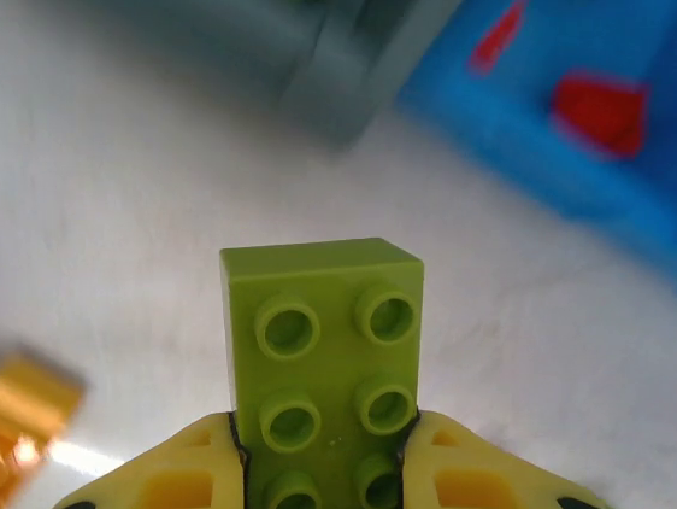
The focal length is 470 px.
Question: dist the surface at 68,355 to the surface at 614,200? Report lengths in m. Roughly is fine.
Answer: 0.23 meters

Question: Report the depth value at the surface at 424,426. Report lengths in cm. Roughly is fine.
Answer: 8 centimeters

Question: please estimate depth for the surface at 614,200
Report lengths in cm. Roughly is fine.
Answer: 20 centimeters

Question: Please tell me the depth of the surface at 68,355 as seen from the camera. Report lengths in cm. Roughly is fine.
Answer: 18 centimeters

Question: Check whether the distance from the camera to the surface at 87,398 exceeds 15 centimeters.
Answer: yes

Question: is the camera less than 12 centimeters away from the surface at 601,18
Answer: no

